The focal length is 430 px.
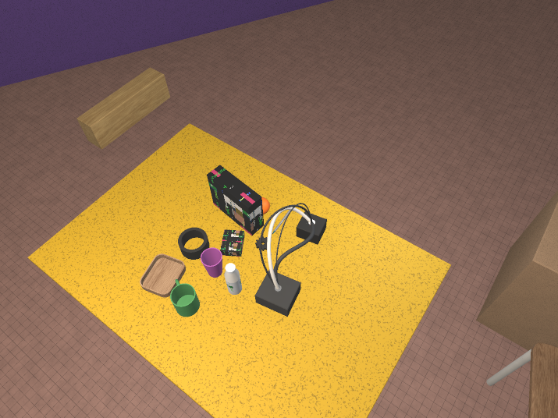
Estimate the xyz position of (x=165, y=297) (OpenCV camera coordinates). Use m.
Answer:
(-0.363, 0.282, 1.363)

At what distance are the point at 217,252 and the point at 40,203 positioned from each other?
1.639 meters

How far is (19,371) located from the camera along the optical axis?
1925 mm

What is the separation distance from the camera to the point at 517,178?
2.527 m

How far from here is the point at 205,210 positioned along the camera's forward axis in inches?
61.48

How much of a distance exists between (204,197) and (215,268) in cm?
35.3

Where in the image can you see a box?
[232, 242]

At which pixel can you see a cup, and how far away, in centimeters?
[211,260], 139.9 centimeters

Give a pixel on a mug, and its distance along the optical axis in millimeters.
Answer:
[183,298], 1357 millimeters

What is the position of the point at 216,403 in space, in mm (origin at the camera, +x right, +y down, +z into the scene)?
(-172, 534, 1180)

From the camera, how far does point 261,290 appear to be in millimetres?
1313

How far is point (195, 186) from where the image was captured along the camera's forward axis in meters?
1.626

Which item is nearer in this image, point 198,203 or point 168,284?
point 168,284

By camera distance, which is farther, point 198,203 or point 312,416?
point 198,203

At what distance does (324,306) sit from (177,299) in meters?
0.460

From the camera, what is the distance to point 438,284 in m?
1.377

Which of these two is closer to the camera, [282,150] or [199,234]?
[199,234]

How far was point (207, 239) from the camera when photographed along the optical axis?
1448 mm

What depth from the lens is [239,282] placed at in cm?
132.8

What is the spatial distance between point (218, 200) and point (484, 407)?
1.412 meters
